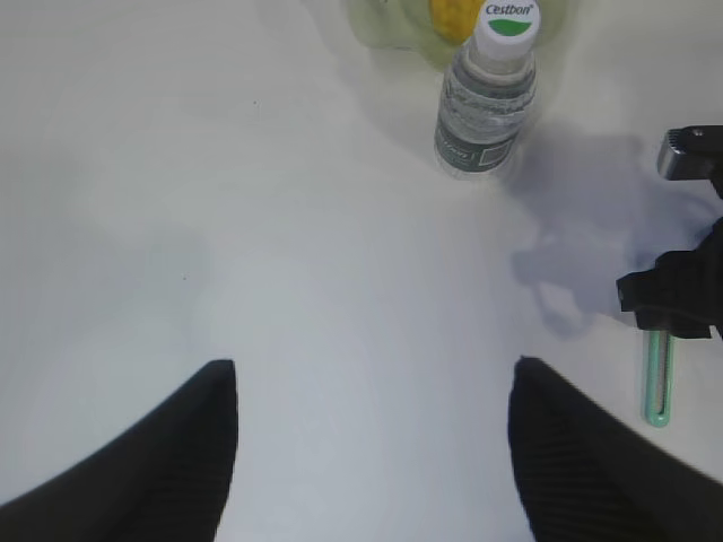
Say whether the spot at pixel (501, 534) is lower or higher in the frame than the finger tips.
Lower.

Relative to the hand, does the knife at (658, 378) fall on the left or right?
Right.

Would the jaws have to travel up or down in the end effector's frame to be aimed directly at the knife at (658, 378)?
Down.

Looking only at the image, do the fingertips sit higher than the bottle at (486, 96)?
No.

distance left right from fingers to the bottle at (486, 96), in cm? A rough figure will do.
Right by 7 centimetres.

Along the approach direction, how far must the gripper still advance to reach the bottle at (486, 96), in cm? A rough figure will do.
24 centimetres.

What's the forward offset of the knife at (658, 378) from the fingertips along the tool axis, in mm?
252 millimetres.

